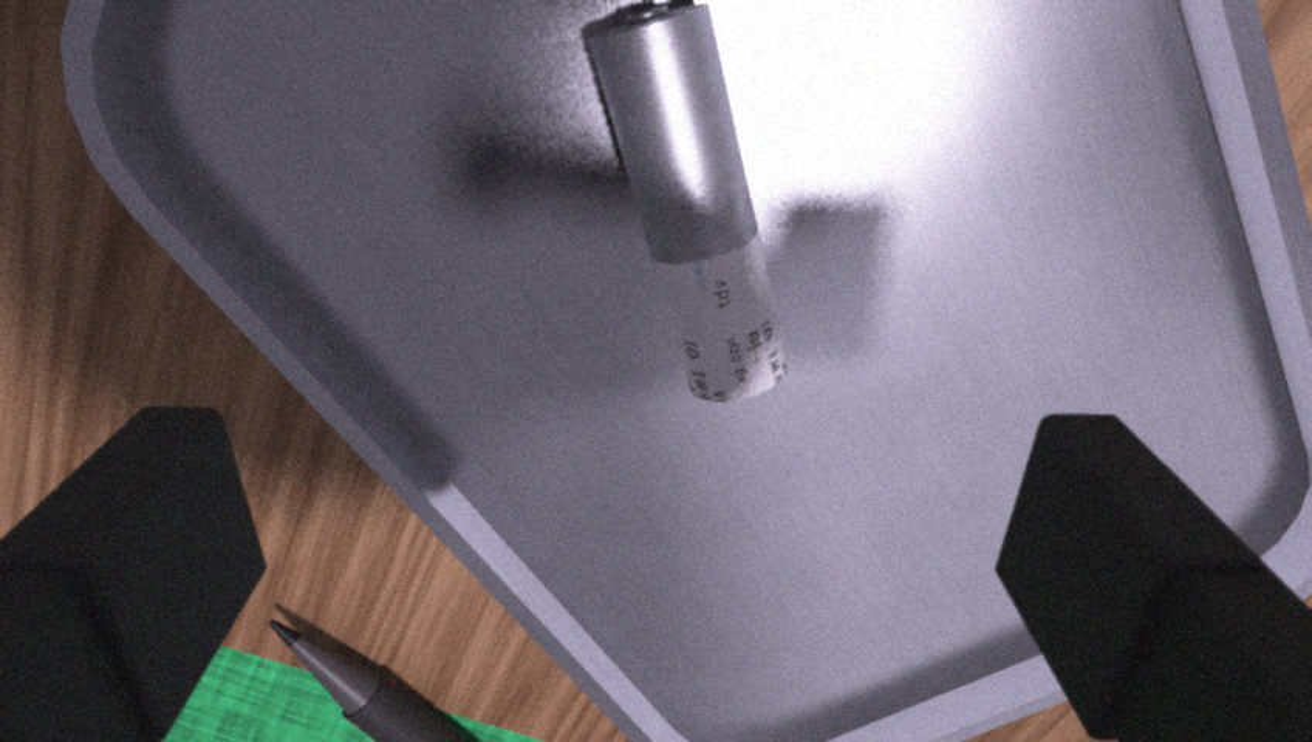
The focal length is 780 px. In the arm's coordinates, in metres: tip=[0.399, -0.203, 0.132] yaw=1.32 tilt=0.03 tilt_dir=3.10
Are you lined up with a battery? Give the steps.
Battery: at (693, 197)
Going straight down, the gripper lands at: (640, 268)
Error right in the picture ≈ 0.009 m
Error up in the picture ≈ 0.020 m
Picture right, in the arm's axes = (cos(yaw), sin(yaw)) = (cos(1.32), sin(1.32)) = (0.248, 0.969)
Picture up, in the arm's axes = (-sin(yaw), cos(yaw)) = (-0.969, 0.248)
Move = error right × picture right + error up × picture up = 0.009 × (0.248, 0.969) + 0.020 × (-0.969, 0.248) = (-0.017, 0.014) m
Target = tip + move = (0.399, -0.203) + (-0.017, 0.014) = (0.382, -0.189) m
Length of the move = √((-0.017)² + 0.014²) = 0.022 m
Lined up (within 0.02 m)? 0.022 ≥ 0.02, so no
